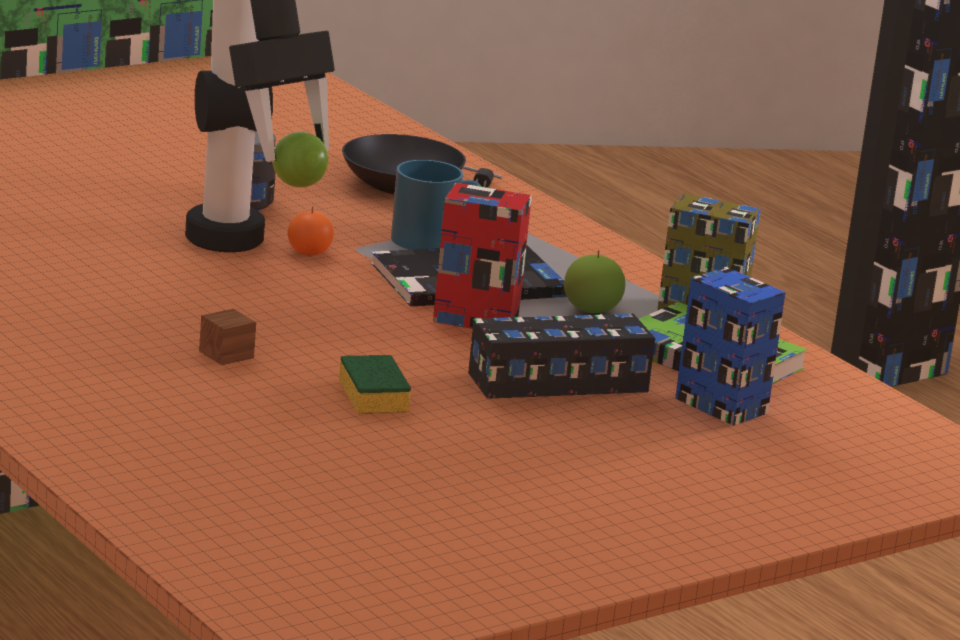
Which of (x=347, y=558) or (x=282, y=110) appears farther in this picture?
(x=282, y=110)

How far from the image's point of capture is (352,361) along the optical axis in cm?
352.8

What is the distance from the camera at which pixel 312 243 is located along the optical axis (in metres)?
3.90

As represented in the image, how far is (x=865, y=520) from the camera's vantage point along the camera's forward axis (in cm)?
332.9

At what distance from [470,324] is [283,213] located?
0.45m

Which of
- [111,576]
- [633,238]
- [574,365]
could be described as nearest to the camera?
[574,365]

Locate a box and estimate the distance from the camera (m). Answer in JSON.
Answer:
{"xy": [561, 355], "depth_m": 3.551}

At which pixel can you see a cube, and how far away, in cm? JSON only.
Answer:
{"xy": [227, 336], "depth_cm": 355.1}

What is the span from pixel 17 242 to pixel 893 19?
6.534 ft

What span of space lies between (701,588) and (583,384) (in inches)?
19.12

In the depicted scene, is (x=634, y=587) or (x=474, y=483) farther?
(x=474, y=483)

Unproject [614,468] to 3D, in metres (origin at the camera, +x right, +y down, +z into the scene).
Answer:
(0.156, 0.173, 3.395)

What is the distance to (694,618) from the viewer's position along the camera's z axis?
4.68 meters

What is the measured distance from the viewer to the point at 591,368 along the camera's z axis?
3.57 metres

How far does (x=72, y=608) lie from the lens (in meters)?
4.52

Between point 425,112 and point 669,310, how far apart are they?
296.4 centimetres

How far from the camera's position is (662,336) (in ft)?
12.17

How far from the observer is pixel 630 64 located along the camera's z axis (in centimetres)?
675.2

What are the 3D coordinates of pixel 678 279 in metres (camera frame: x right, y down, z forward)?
(0.259, -0.053, 3.819)
